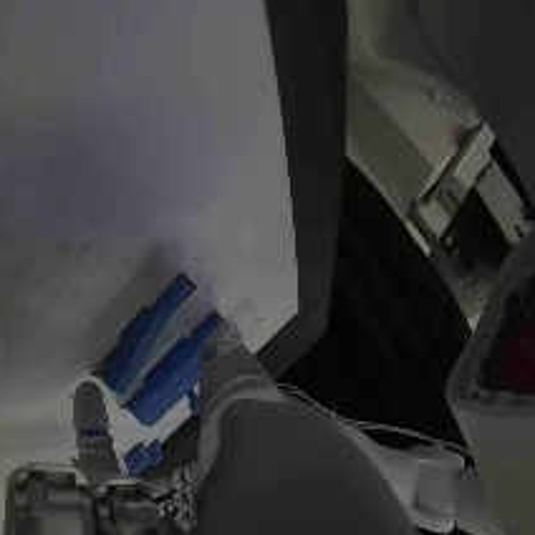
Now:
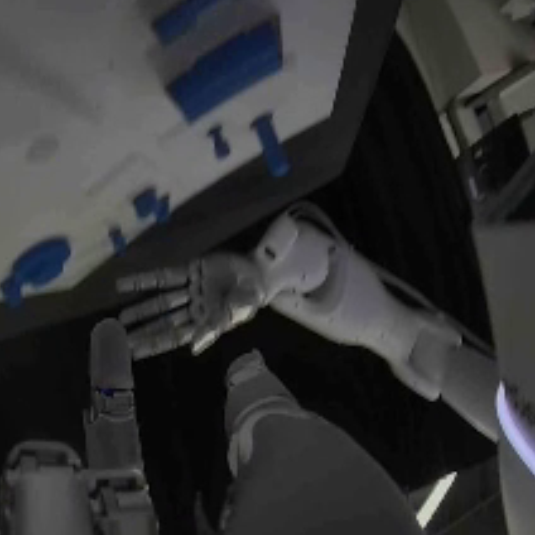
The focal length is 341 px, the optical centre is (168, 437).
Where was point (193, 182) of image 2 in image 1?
[179, 418]
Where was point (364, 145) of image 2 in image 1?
[343, 280]
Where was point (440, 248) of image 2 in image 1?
[434, 350]
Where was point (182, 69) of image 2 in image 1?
[133, 391]
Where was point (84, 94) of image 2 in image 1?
[50, 424]
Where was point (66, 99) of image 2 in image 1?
[34, 439]
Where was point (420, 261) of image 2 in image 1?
[418, 370]
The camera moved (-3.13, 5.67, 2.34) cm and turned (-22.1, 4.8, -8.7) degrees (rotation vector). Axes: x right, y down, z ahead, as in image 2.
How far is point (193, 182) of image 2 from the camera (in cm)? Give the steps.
Match in image 1: (179, 418)
Lens distortion: too large to triangulate
Depth by eye: about 32.1 cm
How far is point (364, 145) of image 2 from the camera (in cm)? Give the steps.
Match in image 1: (343, 280)
Lens distortion: too large to triangulate
Depth by eye: about 94.7 cm
